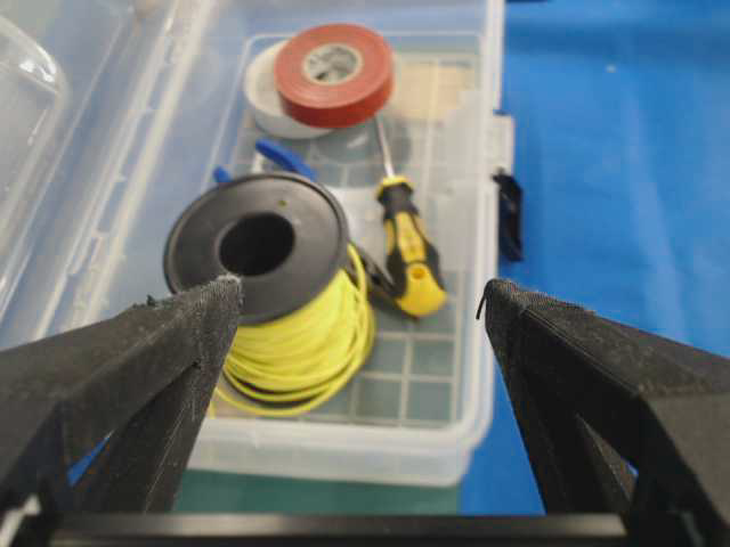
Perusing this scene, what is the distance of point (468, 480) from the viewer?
33.2 cm

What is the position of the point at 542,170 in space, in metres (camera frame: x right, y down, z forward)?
(0.113, -0.059, 0.431)

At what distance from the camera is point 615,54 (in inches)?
18.95

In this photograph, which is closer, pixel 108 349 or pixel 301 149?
pixel 108 349

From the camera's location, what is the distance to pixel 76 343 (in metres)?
0.114

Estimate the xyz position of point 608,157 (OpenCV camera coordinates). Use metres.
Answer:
(0.153, -0.066, 0.432)

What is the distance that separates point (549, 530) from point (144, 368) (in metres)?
0.065

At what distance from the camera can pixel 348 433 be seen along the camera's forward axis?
275mm

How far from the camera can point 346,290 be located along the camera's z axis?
13.48 inches

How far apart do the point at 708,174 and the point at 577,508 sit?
0.353 m

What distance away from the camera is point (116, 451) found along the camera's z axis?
0.129 meters

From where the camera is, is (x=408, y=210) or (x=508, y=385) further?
(x=408, y=210)

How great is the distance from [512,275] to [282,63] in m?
0.193

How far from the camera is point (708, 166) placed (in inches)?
16.51

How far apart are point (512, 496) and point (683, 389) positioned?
0.820 ft

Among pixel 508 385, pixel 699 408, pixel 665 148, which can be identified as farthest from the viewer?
pixel 665 148

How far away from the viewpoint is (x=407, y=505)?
1.079 ft

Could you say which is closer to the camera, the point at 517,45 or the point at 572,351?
the point at 572,351

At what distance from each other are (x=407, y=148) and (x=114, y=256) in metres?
0.194

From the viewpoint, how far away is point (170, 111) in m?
0.404

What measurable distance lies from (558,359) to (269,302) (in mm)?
187

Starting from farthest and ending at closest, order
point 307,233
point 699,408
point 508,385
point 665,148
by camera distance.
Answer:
point 665,148 → point 307,233 → point 508,385 → point 699,408

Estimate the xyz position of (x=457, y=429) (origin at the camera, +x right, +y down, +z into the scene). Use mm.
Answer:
(39, 59, 267)
